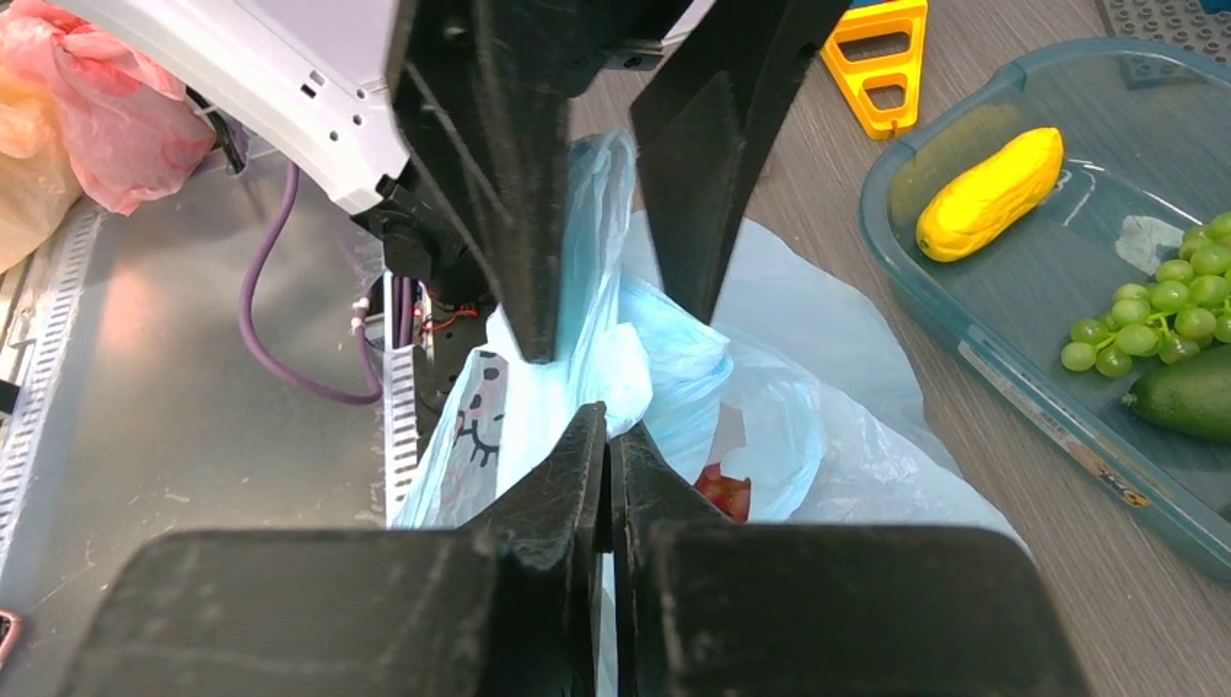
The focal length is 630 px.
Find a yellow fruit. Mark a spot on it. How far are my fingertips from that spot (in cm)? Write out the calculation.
Where the fingertips would meet: pixel (605, 421), depth: about 14.9 cm
Yellow fruit: pixel (1002, 188), depth: about 42.4 cm
Ahead = object depth - fingertip depth = 42.4 - 14.9 = 27.5 cm
Right of the fingertips: about 26.4 cm
Down from the fingertips: about -12.7 cm
Straight-line distance = sqrt(ahead^2 + right^2 + down^2) = sqrt(27.5^2 + 26.4^2 + (-12.7)^2) = 40.2 cm
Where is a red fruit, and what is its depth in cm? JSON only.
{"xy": [729, 492], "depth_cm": 22.8}
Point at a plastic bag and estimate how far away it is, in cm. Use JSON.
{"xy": [138, 141], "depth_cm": 62.3}
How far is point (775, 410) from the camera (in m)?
0.233
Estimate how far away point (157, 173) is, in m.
0.653
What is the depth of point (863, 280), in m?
0.465
